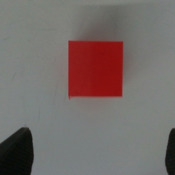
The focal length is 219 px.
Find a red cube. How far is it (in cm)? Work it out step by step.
Location: (95, 69)
Edge pixels: (95, 41), (95, 97)
Apparent size = 97 - 41 = 56 px
Real size ~ 4.9 cm
Depth = focal length * real size / apparent size = 219 * 4.9 / 56 = 19.2 cm
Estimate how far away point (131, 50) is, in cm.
24.7
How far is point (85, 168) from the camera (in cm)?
25.4
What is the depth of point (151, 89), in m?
0.25
